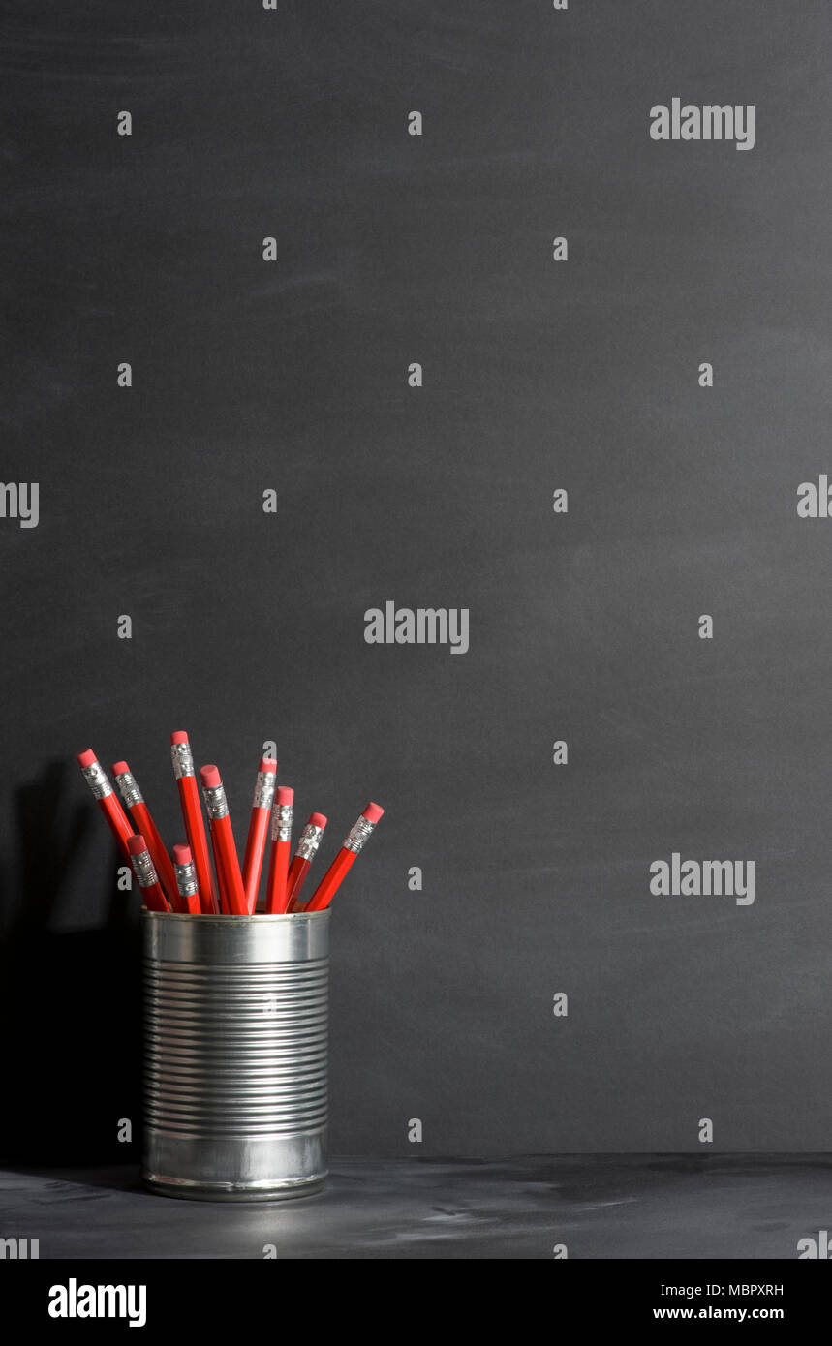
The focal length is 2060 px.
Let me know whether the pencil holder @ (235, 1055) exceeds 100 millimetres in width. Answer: No
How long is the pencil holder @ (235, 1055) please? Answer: Around 108 millimetres
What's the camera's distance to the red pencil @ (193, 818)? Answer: Around 819 millimetres
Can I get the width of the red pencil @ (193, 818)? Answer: Around 7 millimetres
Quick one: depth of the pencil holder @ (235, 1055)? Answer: Around 791 millimetres
